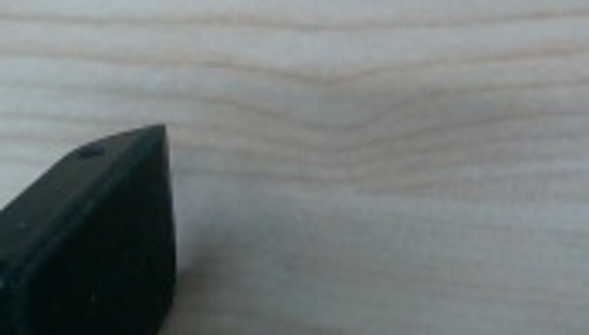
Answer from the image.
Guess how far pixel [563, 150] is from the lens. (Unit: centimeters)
10.9 centimeters, roughly.
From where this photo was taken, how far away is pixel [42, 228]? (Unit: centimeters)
The depth is 7.0 centimeters.
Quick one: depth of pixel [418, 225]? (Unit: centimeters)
The depth is 10.7 centimeters.
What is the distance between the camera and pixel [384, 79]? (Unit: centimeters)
I'd say 11.8 centimeters.
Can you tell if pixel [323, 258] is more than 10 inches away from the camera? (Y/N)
N
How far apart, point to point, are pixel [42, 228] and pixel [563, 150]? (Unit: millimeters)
approx 76 millimeters
